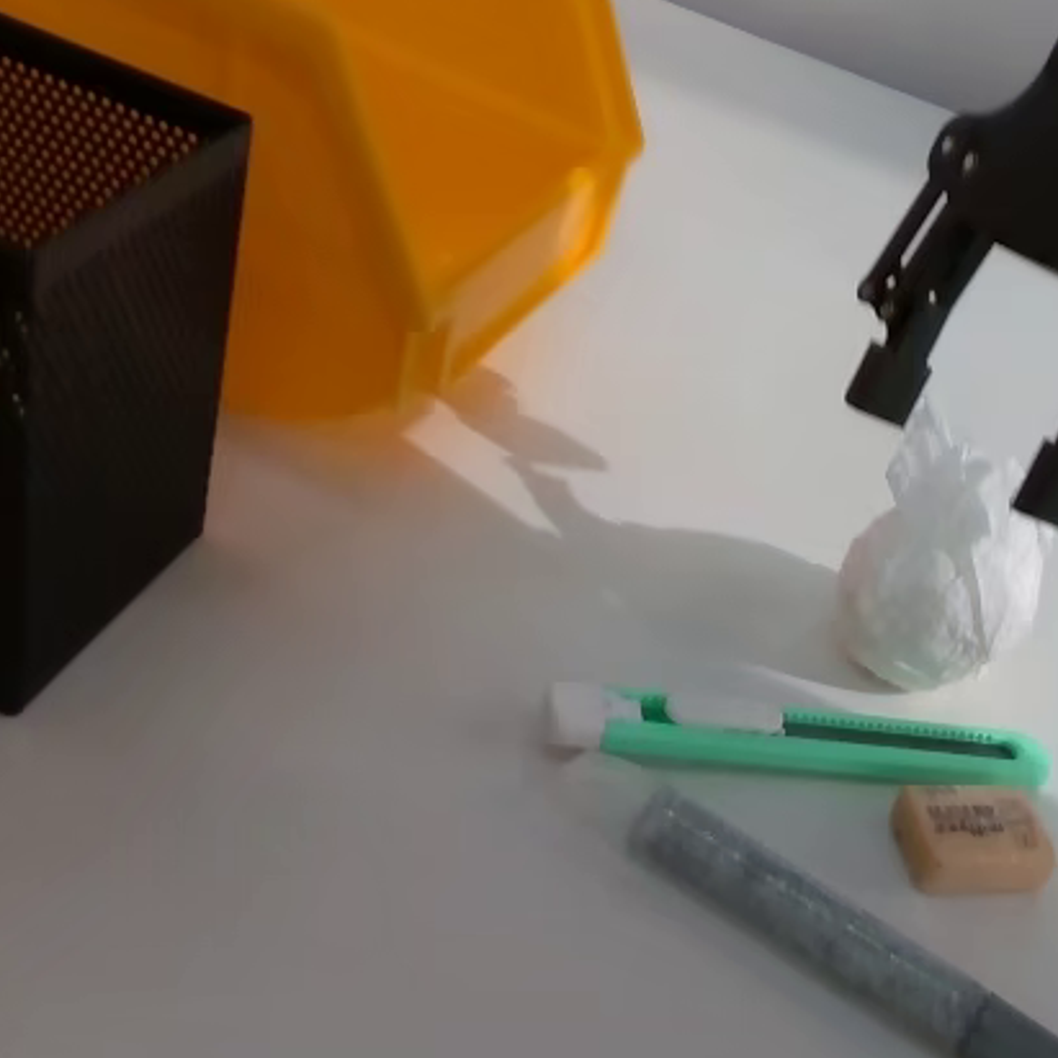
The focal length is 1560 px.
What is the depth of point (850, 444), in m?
0.497
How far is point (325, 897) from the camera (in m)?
0.307
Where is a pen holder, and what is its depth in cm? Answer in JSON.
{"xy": [91, 178], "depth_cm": 33.3}
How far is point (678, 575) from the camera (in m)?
0.419
